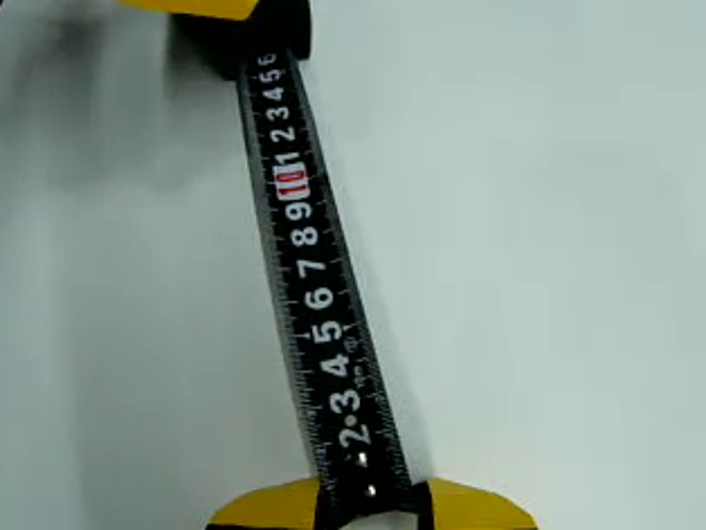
Could you work out the distance between point (347,165) and point (216,275), in m? Answer in JSON. Answer: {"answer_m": 0.058}
For point (109,488) and point (136,236), which is farther from the camera? Answer in JSON. Answer: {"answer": "point (136,236)"}
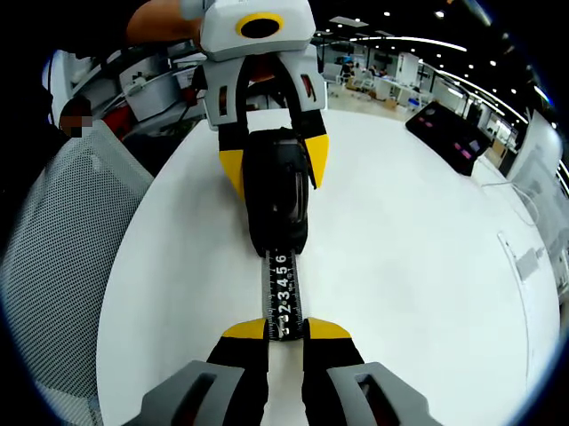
Could you work out the distance between point (213,244) and point (335,296), in m? Answer in JSON. Answer: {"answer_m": 0.118}
For point (191,303) and point (417,104), which is farther from the camera? Answer in JSON. Answer: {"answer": "point (417,104)"}
